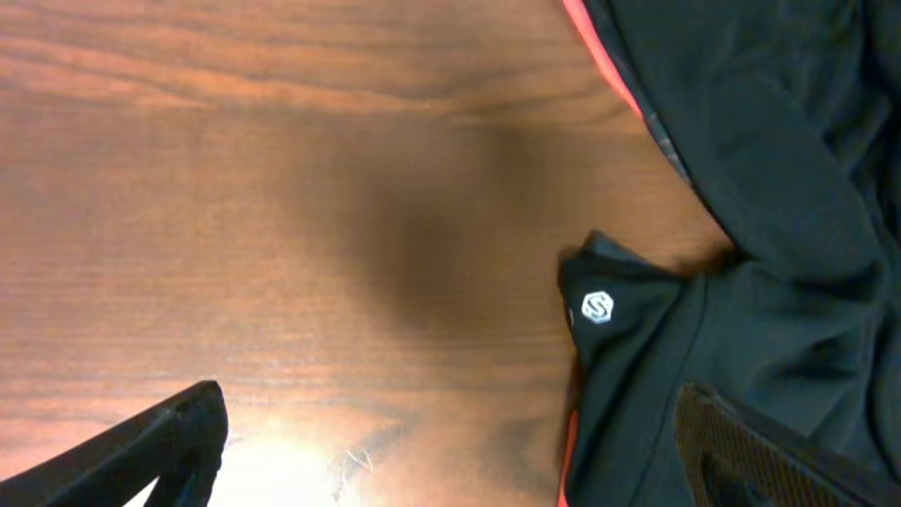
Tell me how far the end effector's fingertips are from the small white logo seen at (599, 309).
19.4 cm
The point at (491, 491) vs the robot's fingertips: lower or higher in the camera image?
lower
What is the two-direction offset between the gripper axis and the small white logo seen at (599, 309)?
right by 8.8 cm / down by 7.0 cm
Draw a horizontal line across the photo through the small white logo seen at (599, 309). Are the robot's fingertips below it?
yes
